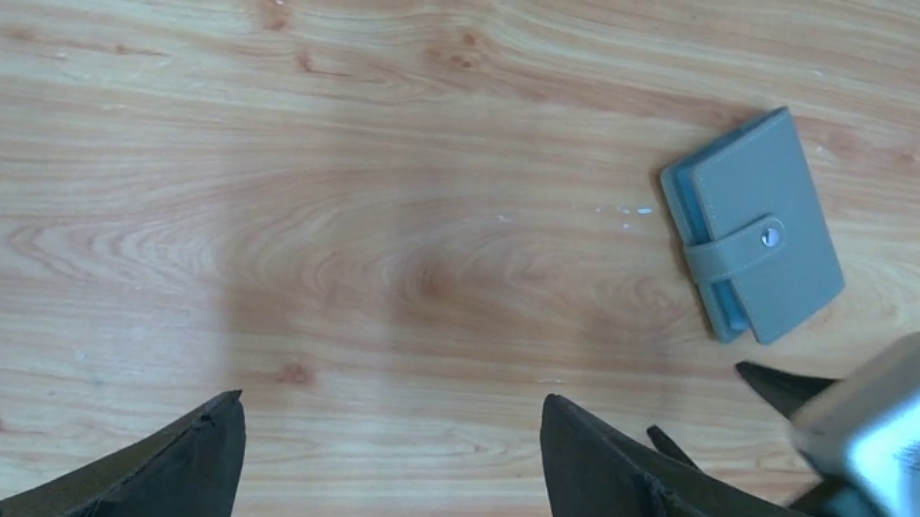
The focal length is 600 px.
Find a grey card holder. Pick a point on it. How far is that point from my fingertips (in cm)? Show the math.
Where the fingertips would meet: pixel (391, 406), depth ~ 14.9 cm
Grey card holder: pixel (740, 189), depth ~ 29.8 cm
Ahead = object depth - fingertip depth = 29.8 - 14.9 = 14.9 cm
Right of the fingertips ~ 17.5 cm
Down from the fingertips ~ -9.2 cm
Straight-line distance = sqrt(ahead**2 + right**2 + down**2) = sqrt(14.9**2 + 17.5**2 + (-9.2)**2) = 24.8 cm
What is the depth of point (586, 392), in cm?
31.9
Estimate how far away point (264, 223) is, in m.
0.270
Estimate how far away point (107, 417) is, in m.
0.266
